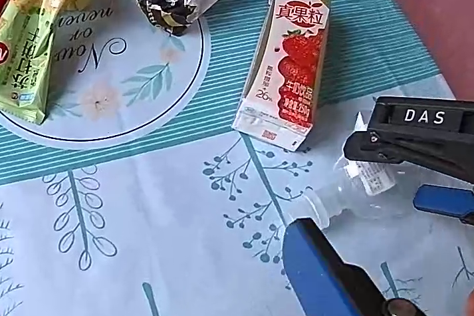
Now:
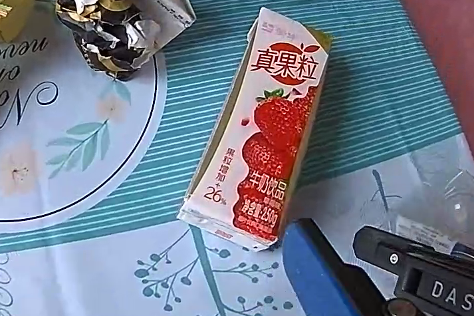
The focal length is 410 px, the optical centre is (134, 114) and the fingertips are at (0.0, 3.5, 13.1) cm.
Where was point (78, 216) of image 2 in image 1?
[153, 132]
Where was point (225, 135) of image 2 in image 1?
[264, 59]
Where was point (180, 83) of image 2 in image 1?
[220, 37]
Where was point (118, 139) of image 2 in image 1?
[178, 75]
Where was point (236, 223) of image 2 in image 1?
[281, 114]
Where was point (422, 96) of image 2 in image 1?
[405, 47]
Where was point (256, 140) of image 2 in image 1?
[286, 60]
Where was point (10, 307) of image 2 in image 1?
[101, 209]
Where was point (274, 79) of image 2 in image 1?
[293, 23]
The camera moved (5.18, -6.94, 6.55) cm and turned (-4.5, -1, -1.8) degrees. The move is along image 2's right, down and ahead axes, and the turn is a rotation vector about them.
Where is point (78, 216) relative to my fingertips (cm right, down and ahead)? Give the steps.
In image 1: (153, 132)
Lens distortion: small
Without the rotation = (153, 132) rotated by (4.5, 1, 1.8) degrees = (160, 100)
Shift in y = 100 - 216 = -116 px
Pixels from centre = 100 - 114 = -14 px
Depth = (focal length * move down - pixels from centre * move ahead) / shift = (410 * (-6.94) - (-14) * 6.55) / (-116) = (-2845.4 - (-91.7)) / (-116) = -2753.7 / (-116) = 23.7 cm
Right of the camera ≈ -3.4 cm
Down from the camera ≈ 6.1 cm
Offset = (right, down, depth) - fingertips = (-3.4, 6.1, 23.7) - (0.0, 3.5, 13.1) = (-3.4, 2.6, 10.6) cm
Between the fingers? no
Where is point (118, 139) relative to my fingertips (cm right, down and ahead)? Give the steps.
In image 1: (178, 75)
Lens distortion: small
Without the rotation = (178, 75) rotated by (4.5, 1, 1.8) degrees = (187, 44)
Shift in y = 44 - 139 = -95 px
Pixels from centre = 44 - 114 = -70 px
Depth = (focal length * move down - pixels from centre * move ahead) / shift = (410 * (-6.94) - (-70) * 6.55) / (-95) = (-2845.4 - (-458.5)) / (-95) = -2386.9 / (-95) = 25.1 cm
Right of the camera = (x - centre x) * depth / focal length = (118 - 134) * 25.1 / 410 = -1.0 cm
Down from the camera = (y - centre y) * depth / focal length = (139 - 114) * 25.1 / 410 = 1.5 cm
Offset = (right, down, depth) - fingertips = (-1.0, 1.5, 25.1) - (0.0, 3.5, 13.1) = (-1.0, -2.0, 12.0) cm
Between the fingers? no
